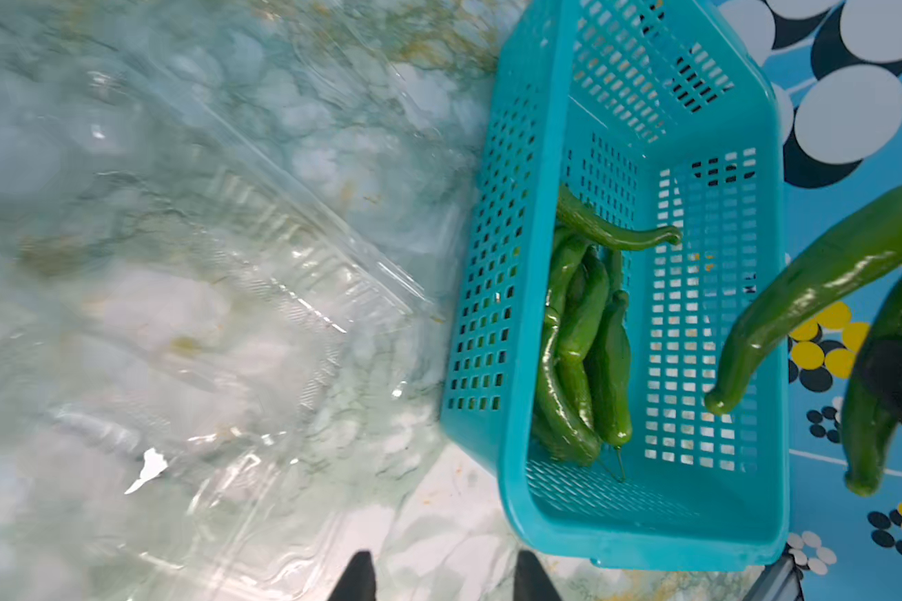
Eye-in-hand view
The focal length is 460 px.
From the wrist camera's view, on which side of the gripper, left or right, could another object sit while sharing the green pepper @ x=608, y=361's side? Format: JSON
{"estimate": "right"}
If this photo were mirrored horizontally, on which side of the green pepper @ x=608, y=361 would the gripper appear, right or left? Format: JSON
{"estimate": "right"}
